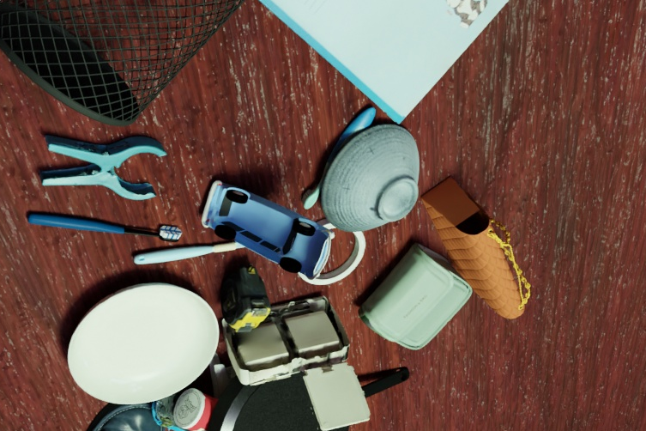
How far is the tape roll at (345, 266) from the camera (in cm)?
97.0
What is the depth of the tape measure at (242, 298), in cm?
93.3
